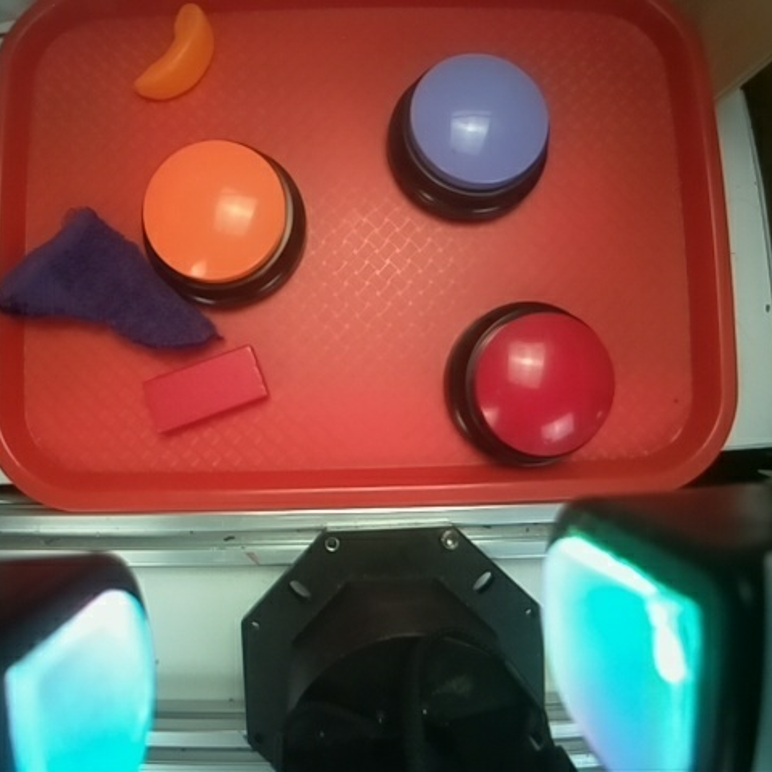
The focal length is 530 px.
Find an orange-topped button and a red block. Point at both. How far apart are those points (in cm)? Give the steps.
Orange-topped button: pixel (219, 217), depth ≈ 25.7 cm
Red block: pixel (206, 388), depth ≈ 28.3 cm
Offset across the image ≈ 8.4 cm
Depth offset = 28.3 - 25.7 = 2.6 cm
Straight-line distance = sqrt(offset across the image^2 + depth offset^2) = sqrt(8.4^2 + 2.6^2) = 8.8 cm
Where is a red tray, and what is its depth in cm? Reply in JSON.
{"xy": [343, 465], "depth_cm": 29.0}
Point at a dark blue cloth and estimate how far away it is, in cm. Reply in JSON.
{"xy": [95, 285], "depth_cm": 28.1}
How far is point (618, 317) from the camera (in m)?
0.294
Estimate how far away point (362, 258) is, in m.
0.293
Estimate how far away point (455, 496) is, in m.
0.279
